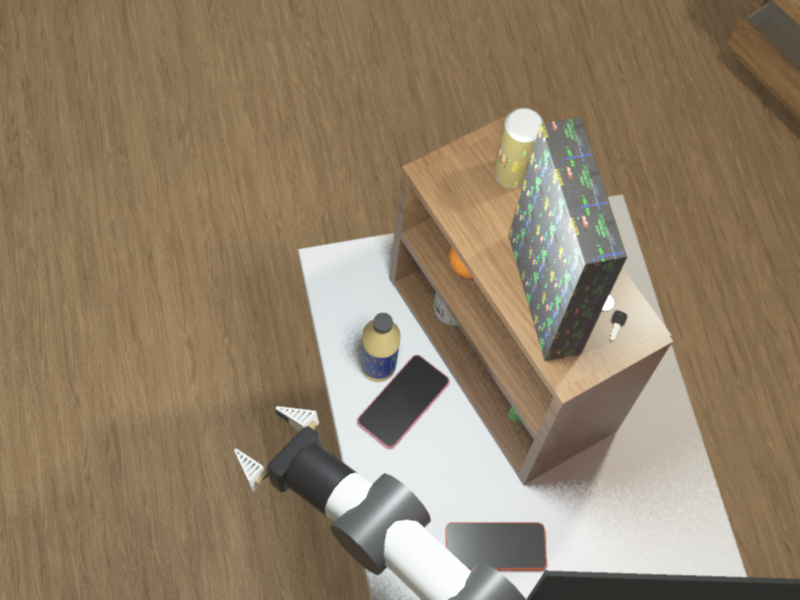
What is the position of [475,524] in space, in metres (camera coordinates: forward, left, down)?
(2.104, -0.117, 0.347)

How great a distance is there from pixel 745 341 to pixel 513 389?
124.7 centimetres

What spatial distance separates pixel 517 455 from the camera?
7.040 ft

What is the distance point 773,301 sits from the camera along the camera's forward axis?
313.2cm

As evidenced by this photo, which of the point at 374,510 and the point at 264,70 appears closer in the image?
the point at 374,510

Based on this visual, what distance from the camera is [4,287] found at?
3.032 m

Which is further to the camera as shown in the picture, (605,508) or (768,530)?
(768,530)

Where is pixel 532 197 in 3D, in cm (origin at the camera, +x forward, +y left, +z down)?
(173.8, -16.9, -13.1)

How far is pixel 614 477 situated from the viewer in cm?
215.8

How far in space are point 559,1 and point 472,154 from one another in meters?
1.617

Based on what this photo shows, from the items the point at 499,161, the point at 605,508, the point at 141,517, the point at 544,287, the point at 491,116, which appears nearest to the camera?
the point at 544,287

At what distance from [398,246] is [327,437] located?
88.8 cm

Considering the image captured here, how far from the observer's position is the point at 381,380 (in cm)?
219.5

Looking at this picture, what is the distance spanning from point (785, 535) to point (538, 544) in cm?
101.5

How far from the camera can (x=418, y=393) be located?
218.9cm

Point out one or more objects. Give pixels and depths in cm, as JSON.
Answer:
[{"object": "box", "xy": [565, 239], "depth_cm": 162.2}]

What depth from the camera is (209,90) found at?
129.09 inches

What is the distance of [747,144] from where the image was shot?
330.6 centimetres
